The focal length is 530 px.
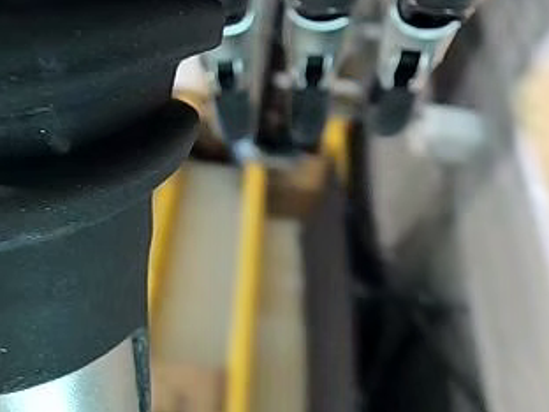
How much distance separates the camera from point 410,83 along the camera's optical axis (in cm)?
15.2

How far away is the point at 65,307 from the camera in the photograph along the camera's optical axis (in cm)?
6.1

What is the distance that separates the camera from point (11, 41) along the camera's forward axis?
0.043 meters

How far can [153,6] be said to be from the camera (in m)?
0.052

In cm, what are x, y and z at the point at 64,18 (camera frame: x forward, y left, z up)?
(4.5, 1.8, 1.6)

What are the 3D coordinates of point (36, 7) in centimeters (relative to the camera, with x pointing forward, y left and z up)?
(4.4, 2.0, 1.7)

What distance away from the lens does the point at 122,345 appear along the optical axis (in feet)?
0.236

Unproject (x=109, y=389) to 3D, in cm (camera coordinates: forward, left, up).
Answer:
(7.2, 2.3, -2.6)

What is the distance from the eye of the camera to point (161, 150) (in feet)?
0.199

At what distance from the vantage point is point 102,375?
0.070 m

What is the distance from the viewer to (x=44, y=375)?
0.211ft

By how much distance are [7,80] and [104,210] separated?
17 millimetres

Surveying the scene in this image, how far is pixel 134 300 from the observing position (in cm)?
7.1
